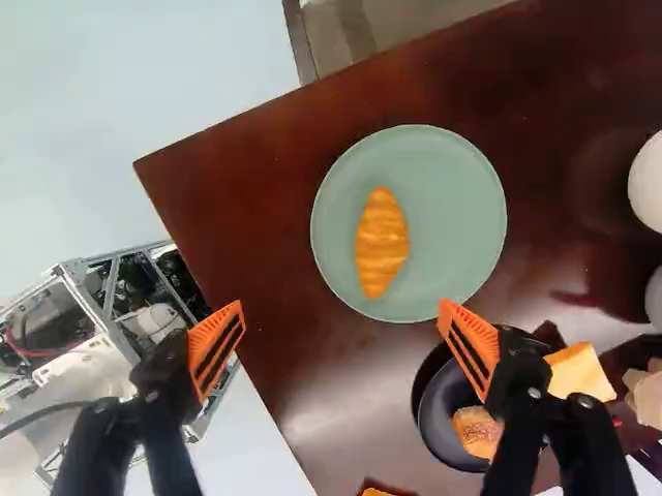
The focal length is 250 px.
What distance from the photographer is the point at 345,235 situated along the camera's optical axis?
0.331m

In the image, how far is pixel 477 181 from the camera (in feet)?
1.039

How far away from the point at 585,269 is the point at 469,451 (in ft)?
1.062

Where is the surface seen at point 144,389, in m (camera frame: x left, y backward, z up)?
(0.082, -0.101, -0.055)

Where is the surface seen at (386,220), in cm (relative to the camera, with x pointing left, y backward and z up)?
(-5.4, -29.7, 4.4)

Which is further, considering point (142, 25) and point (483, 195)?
point (142, 25)

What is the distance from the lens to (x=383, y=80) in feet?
0.993

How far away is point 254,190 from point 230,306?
199 millimetres

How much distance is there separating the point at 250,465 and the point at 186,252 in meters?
1.452

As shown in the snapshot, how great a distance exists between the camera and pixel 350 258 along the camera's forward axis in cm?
33.8

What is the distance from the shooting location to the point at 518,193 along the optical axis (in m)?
0.337

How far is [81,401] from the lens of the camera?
0.516 meters

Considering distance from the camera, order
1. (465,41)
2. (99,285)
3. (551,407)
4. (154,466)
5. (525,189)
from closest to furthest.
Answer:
1. (154,466)
2. (551,407)
3. (465,41)
4. (525,189)
5. (99,285)

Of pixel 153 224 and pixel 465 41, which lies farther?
pixel 153 224

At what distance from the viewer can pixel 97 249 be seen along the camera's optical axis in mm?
1035

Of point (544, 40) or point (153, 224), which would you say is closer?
point (544, 40)

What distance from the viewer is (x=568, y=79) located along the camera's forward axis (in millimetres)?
308

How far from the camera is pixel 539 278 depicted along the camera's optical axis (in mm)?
363

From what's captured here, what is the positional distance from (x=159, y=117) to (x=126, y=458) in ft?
3.944

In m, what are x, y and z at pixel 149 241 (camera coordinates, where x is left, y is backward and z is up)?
(0.803, -1.025, 0.067)

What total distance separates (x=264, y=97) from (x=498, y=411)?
1125 mm

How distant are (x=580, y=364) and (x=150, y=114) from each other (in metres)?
1.413

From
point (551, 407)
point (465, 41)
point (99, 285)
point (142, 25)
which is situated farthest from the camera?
point (142, 25)
